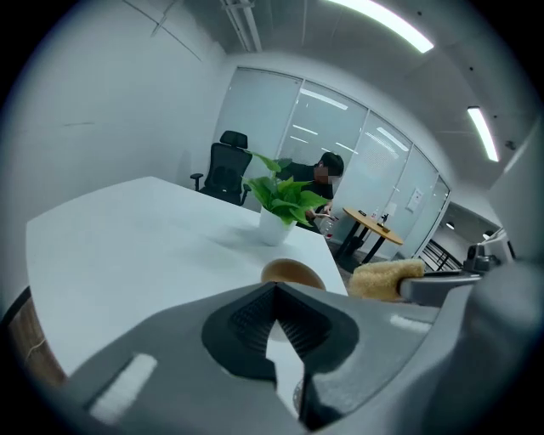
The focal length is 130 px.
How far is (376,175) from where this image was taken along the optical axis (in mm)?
1714

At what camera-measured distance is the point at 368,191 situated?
72.04 inches

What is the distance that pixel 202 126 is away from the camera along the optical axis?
1562 mm

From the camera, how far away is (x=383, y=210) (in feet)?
6.211

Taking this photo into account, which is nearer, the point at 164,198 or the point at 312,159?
the point at 164,198

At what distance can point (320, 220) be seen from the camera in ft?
6.858

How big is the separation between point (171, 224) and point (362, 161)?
2357 millimetres

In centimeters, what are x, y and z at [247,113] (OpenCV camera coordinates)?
(-39.0, -161.7, 162.5)

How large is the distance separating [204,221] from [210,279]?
0.629 feet

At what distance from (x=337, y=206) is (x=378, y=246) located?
2.906 ft

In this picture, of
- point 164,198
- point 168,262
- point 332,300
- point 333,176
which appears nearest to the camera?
point 332,300

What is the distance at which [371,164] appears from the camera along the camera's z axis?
1.667 meters

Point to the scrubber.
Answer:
[388,279]

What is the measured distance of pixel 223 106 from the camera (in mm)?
1603

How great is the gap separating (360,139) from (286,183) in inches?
84.69

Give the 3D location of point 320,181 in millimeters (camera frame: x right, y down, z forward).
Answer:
(435, -340, 1107)

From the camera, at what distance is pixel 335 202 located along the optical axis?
1966 mm

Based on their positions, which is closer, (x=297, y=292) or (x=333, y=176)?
(x=297, y=292)

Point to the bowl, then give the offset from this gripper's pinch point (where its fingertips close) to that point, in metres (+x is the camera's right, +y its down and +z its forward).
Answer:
[292, 272], offset (0.028, 0.045, 0.112)
